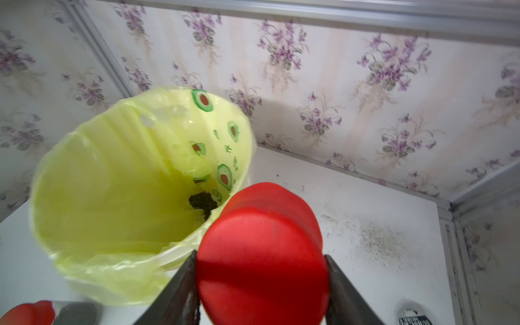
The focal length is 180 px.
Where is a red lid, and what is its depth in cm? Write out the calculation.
Pixel: (262, 275)
Opposite edges: (197, 253), (322, 253)
Apparent size = 322 - 197 = 125 px
Physical size ≈ 5.5 cm
Depth = focal length × physical size / apparent size = 180 × 5.5 / 125 = 7.9 cm
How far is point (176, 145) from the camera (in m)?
0.36
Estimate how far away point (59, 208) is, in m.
0.21
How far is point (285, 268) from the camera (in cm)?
7.6
